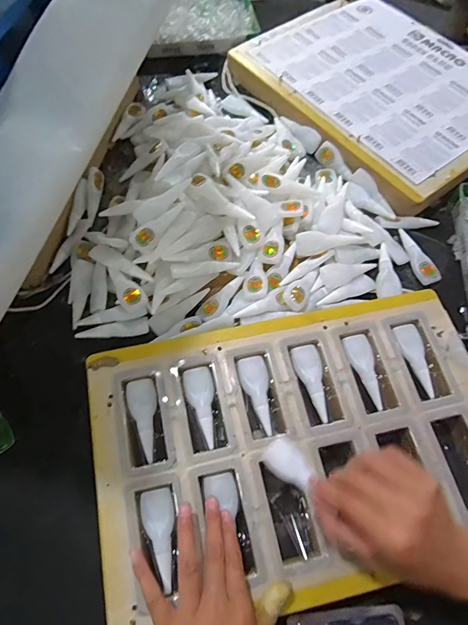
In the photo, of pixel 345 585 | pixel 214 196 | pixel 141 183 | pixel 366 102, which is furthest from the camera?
pixel 366 102

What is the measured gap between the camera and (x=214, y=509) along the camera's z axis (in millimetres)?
352

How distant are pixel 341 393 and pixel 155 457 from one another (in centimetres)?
20.5

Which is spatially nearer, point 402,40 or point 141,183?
point 141,183

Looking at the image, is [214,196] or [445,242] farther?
[445,242]

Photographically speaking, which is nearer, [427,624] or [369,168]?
[427,624]

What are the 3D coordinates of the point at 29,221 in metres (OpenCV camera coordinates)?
(-0.194, -0.085, 0.368)

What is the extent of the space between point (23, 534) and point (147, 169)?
50.0 cm

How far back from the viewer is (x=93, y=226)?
1.774 feet

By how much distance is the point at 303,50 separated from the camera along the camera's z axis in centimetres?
68.3

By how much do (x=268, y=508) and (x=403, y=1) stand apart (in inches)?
80.86

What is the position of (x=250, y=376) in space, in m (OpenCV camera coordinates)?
(0.018, 0.071, 0.424)

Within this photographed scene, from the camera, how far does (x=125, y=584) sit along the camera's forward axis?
33.1 cm

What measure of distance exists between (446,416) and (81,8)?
1.881 ft

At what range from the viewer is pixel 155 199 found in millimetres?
505

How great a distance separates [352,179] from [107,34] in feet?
1.186

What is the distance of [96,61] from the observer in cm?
42.7

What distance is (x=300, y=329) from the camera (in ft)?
1.460

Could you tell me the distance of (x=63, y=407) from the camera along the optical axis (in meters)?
0.489

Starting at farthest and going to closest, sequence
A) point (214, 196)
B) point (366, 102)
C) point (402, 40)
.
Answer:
point (402, 40), point (366, 102), point (214, 196)

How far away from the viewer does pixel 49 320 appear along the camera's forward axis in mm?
485

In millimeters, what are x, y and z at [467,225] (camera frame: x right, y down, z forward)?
(324, -120, 550)

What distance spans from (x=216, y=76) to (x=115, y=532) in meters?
0.702
